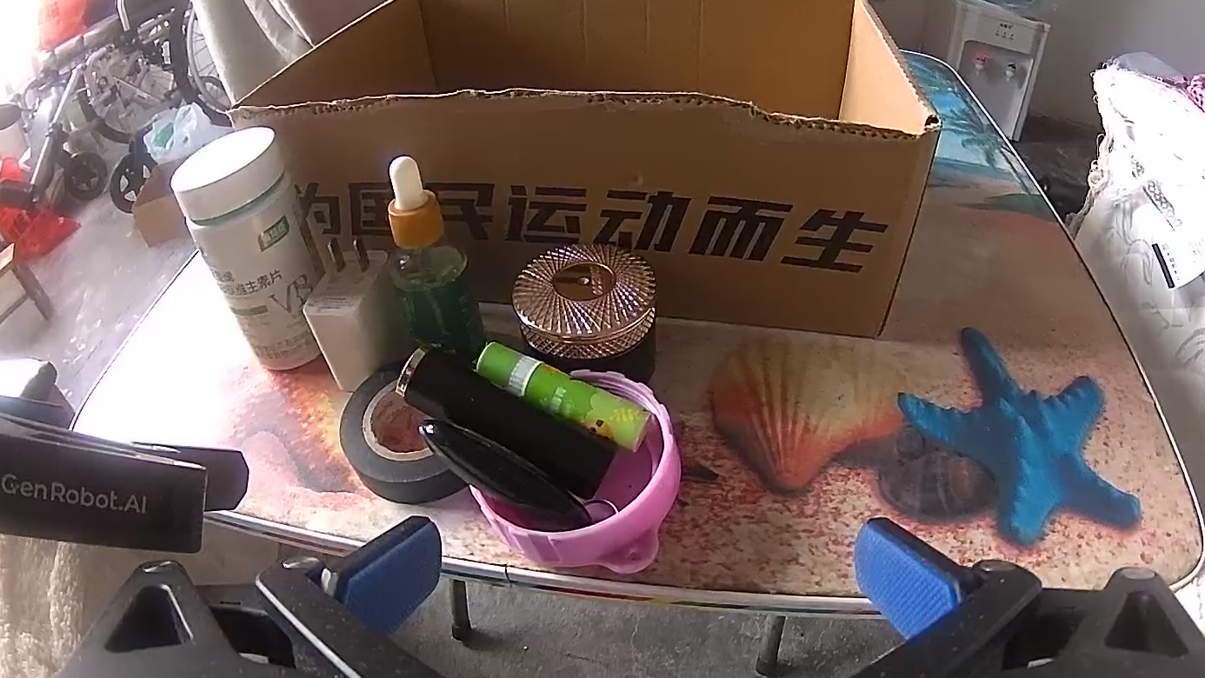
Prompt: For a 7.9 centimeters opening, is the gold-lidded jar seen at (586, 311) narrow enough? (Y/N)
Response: Y.

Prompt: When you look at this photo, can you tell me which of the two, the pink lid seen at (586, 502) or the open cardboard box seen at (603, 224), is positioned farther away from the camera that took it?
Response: The open cardboard box.

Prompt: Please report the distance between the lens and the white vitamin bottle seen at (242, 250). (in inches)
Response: 9.4 inches.

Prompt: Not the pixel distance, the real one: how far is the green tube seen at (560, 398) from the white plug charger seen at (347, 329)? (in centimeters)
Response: 10.0 centimeters.

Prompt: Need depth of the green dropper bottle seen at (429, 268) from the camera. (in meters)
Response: 0.250 meters.

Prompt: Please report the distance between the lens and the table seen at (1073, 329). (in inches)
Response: 12.2 inches.

